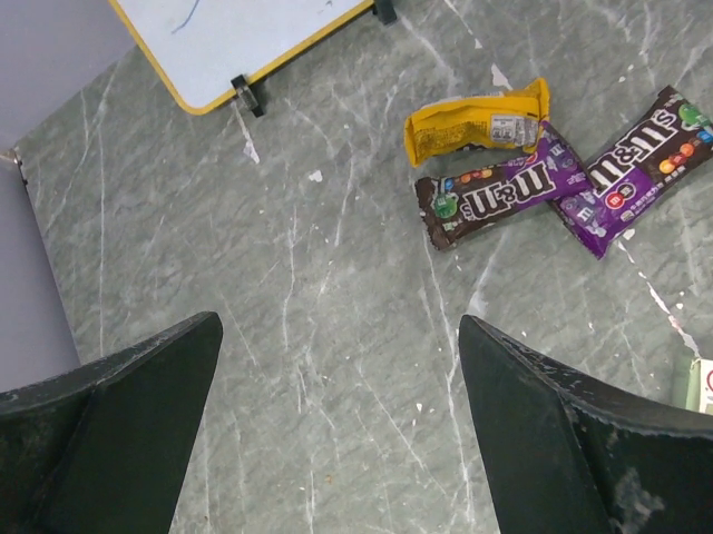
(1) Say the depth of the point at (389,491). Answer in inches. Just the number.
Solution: 13.8
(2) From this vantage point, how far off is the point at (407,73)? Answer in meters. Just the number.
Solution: 0.389
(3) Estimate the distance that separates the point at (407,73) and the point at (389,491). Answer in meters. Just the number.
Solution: 0.357
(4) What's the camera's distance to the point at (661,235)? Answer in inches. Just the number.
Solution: 12.3
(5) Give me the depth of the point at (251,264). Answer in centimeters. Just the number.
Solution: 41.5
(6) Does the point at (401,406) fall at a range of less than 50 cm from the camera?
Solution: yes
